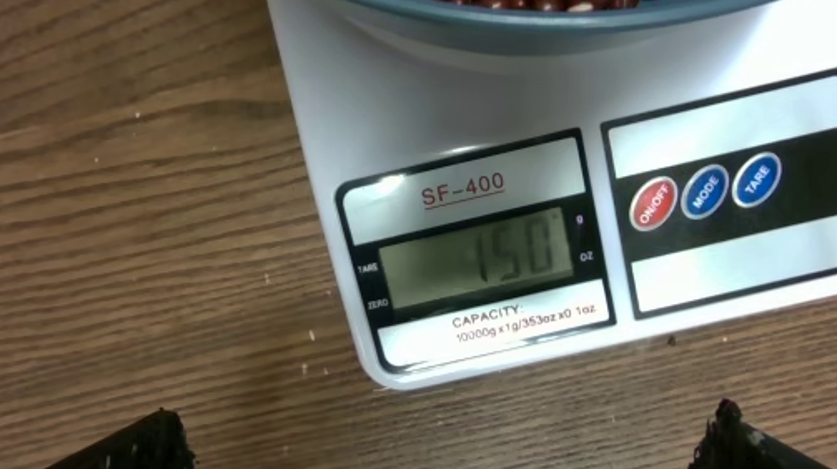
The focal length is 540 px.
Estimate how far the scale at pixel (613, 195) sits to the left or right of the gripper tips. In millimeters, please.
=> right 44
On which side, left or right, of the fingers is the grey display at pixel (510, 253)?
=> right
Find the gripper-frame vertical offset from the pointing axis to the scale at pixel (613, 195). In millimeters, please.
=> up 22
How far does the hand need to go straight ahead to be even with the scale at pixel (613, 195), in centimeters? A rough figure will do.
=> 7
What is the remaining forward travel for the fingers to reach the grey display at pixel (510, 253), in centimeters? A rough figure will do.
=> 6
